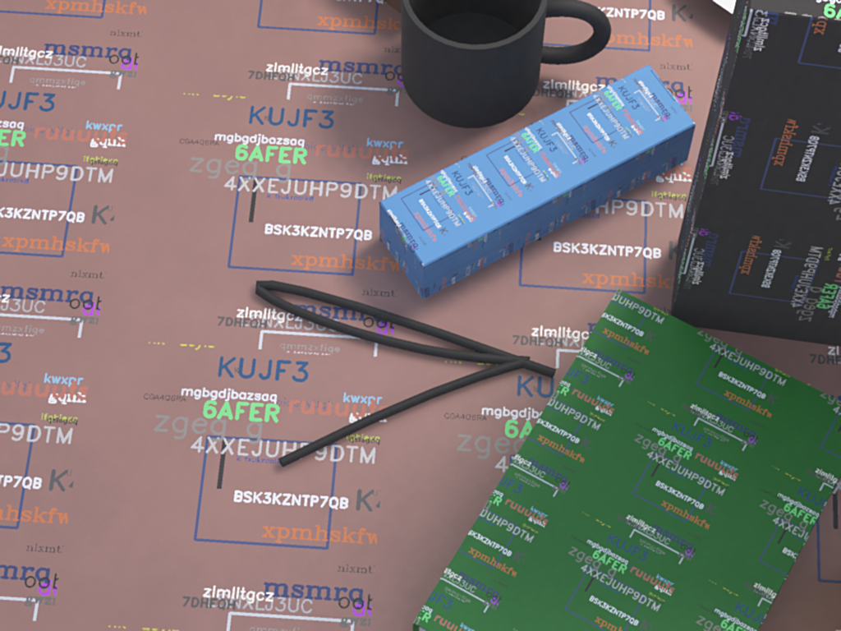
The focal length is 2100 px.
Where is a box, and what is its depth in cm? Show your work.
Pixel: (535, 181)
Edges: (392, 255), (679, 104)
Size in pixels = sqrt((679 - 392)^2 + (255 - 104)^2) = 324 px
True size: about 17.7 cm
Distance from the camera = focal length * true size / size in pixels = 2100 * 17.7 / 324 = 114.7 cm
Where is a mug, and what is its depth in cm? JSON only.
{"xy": [489, 69], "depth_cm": 112.6}
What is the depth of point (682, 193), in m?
1.16
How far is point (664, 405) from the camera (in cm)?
106.5
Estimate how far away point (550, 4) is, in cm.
113.3
